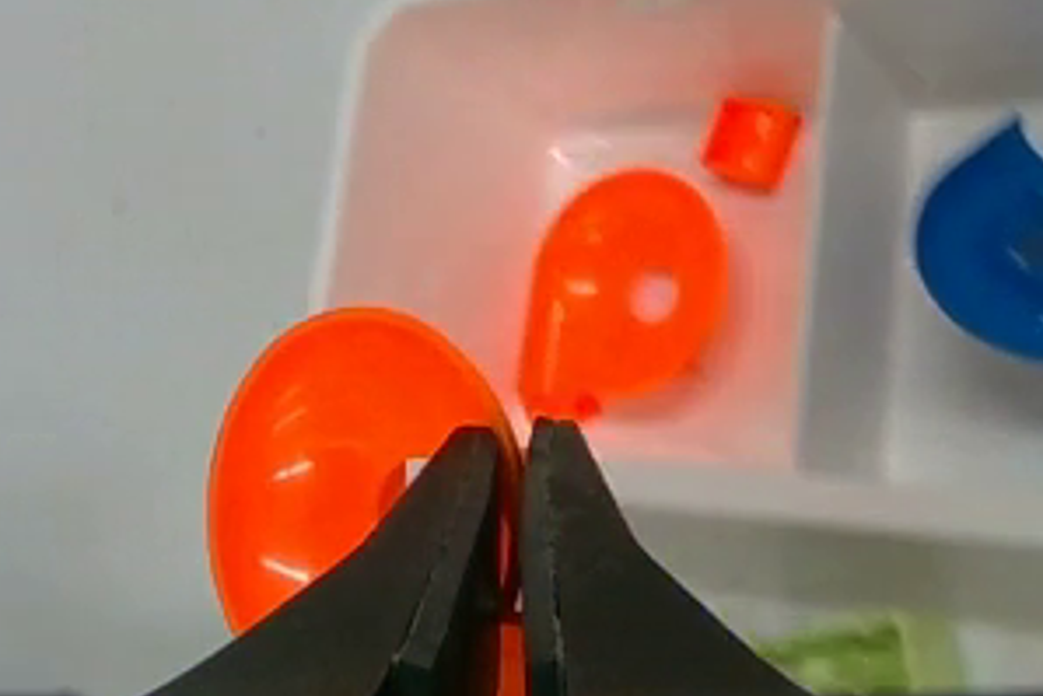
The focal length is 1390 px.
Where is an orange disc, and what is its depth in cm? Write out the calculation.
Position in the image: (635, 264)
Edges: (614, 396), (644, 170)
Span in pixels = √((644 - 614)² + (396 - 170)²) = 228 px
Actual span ≈ 4.7 cm
Distance from the camera = focal length × actual span / span in pixels = 1390 × 4.7 / 228 = 28.7 cm
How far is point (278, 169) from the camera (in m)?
0.382
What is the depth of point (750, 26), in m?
0.255
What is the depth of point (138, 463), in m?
0.388
